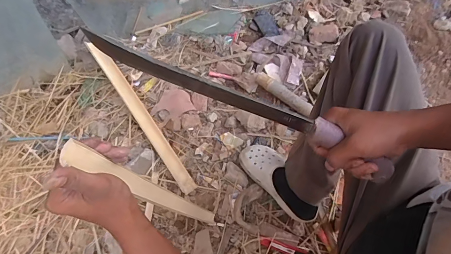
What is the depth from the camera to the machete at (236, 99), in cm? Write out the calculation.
Edges: (82, 28), (392, 172)
True size across the line of sight ≈ 41.4 cm
Apparent size = √((392 - 82)² + (172 - 28)²) = 342 px
Focal length ≈ 310 px
Depth = focal length × true size / apparent size = 310 × 41.4 / 342 = 37.5 cm
